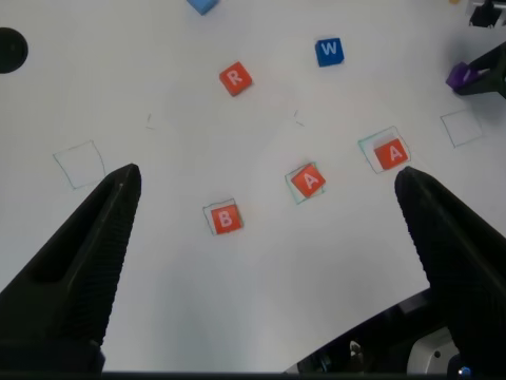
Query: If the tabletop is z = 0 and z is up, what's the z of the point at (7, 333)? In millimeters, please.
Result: Its height is 350 millimetres.
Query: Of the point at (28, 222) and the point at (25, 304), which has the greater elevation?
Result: It's the point at (25, 304).
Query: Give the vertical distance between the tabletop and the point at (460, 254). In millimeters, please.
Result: Its height is 337 millimetres.
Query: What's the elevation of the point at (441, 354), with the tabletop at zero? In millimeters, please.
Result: Its height is 16 millimetres.
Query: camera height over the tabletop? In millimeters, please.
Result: It's 422 millimetres up.
